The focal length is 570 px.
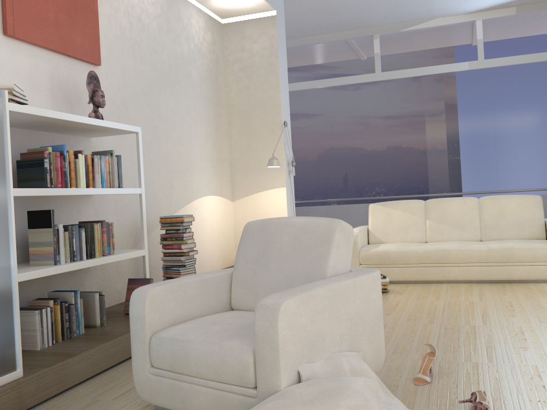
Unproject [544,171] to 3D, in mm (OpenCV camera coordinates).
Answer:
(3964, -488, 8404)

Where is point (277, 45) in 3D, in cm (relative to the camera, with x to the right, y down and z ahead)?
(5, -193, 692)

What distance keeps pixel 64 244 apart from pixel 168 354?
4.54 feet

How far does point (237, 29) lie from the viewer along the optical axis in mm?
7081

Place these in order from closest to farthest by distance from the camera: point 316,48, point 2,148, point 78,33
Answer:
point 2,148, point 78,33, point 316,48

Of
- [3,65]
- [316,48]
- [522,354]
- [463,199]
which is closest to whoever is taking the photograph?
[522,354]

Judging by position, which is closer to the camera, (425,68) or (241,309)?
(241,309)

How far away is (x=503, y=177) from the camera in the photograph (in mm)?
8581

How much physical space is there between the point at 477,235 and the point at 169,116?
351 centimetres

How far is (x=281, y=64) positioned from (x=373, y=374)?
5.09 m

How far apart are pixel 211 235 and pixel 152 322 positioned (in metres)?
3.85

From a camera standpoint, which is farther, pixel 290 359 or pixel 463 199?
pixel 463 199

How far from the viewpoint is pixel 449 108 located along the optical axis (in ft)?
28.8

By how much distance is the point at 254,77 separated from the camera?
703cm

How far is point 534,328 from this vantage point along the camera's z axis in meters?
3.85

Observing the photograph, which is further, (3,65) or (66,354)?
(3,65)

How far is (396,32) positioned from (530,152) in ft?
9.02

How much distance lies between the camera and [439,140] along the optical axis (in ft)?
29.1

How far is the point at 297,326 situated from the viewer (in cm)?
227

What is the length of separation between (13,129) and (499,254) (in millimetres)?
4475

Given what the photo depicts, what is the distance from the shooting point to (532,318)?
4.13 meters

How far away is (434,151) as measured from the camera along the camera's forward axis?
888 centimetres

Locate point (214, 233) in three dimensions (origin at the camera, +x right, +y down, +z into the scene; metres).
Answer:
(-0.68, 0.33, 6.62)
